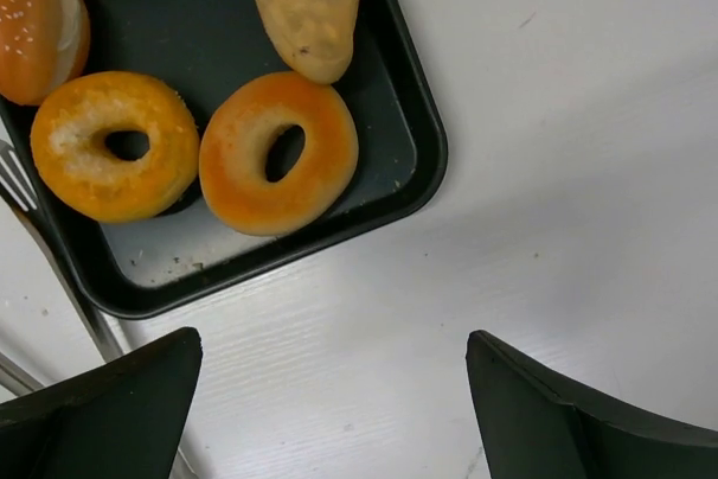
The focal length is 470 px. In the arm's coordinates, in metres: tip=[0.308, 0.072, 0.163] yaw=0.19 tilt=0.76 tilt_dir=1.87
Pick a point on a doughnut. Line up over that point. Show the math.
Doughnut: at (114, 190)
Going straight down, the gripper lands at: (366, 284)
Gap right in the picture ≈ -0.140 m
Gap up in the picture ≈ 0.057 m
Picture right, in the arm's axes = (cos(yaw), sin(yaw)) = (cos(0.19), sin(0.19)) = (0.982, 0.189)
Picture up, in the arm's axes = (-sin(yaw), cos(yaw)) = (-0.189, 0.982)
Move = gap right * picture right + gap up * picture up = -0.140 * (0.982, 0.189) + 0.057 * (-0.189, 0.982) = (-0.148, 0.030) m
Target = tip + move = (0.308, 0.072) + (-0.148, 0.030) = (0.160, 0.102) m
Length of the move = sqrt((-0.148)^2 + 0.030^2) = 0.151 m
Already lined up (within 0.02 m)? 0.151 >= 0.02, so no
